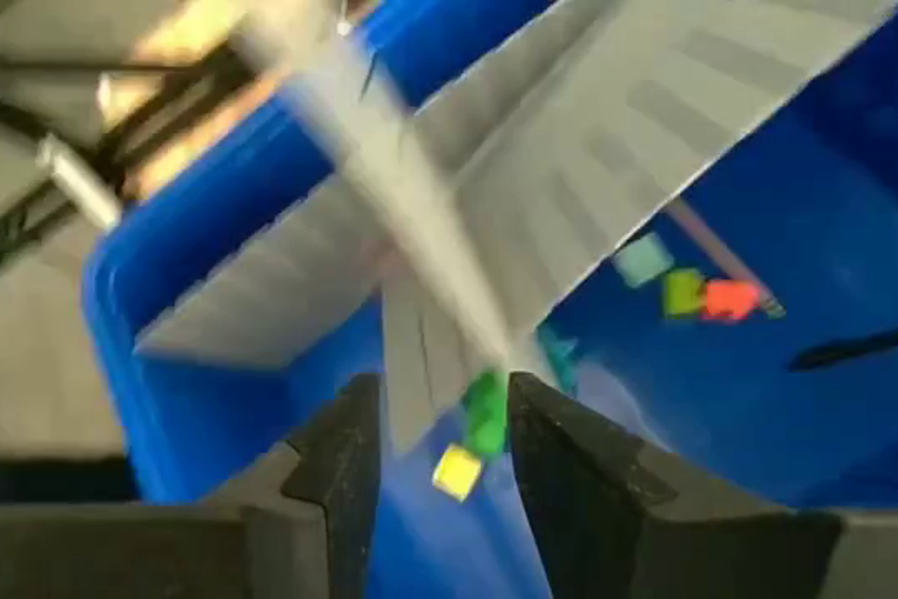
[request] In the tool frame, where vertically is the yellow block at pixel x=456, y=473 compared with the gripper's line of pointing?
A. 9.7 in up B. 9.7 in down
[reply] B.
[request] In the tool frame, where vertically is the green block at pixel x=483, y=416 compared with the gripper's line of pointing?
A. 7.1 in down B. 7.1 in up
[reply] A.
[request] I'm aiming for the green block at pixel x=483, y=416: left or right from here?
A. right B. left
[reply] A.
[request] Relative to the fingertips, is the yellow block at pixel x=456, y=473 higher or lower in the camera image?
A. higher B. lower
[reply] B.
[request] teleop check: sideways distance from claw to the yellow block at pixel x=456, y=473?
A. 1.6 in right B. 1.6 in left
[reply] A.
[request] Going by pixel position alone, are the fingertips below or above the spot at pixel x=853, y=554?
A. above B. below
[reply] A.
